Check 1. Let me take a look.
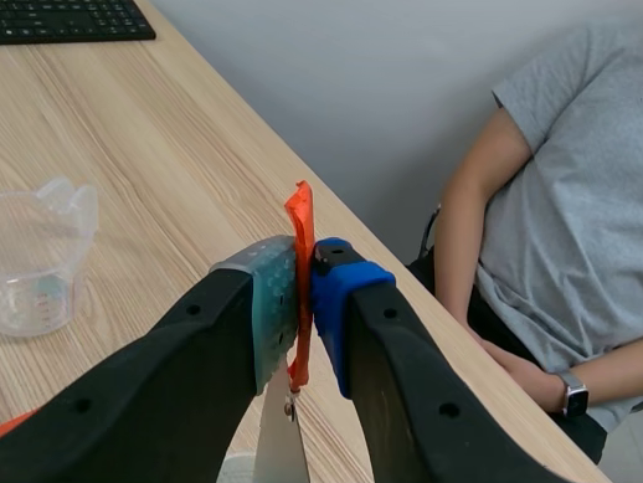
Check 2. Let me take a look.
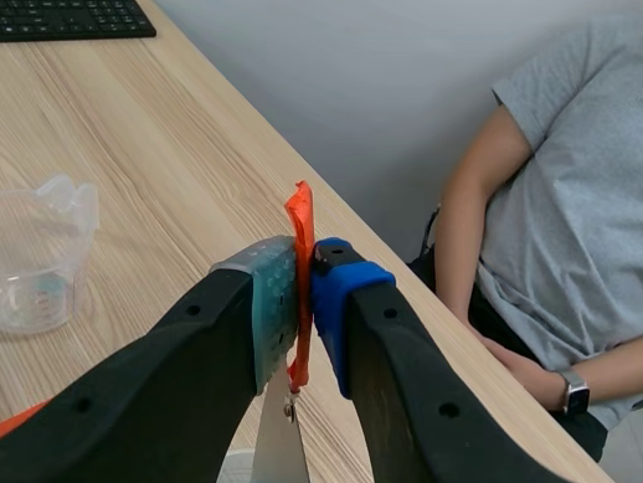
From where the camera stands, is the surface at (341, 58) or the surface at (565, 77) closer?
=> surface at (565, 77)
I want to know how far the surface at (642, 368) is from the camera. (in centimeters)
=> 67.2
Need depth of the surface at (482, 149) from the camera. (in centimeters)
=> 80.9
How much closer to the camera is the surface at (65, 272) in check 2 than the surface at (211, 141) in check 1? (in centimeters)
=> 26.0
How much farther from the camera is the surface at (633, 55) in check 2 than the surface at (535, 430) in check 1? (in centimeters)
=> 20.8
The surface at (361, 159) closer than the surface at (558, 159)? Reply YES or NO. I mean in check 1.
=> NO
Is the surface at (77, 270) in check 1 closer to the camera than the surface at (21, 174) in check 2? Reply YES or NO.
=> YES
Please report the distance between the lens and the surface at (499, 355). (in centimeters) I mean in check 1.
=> 66.6
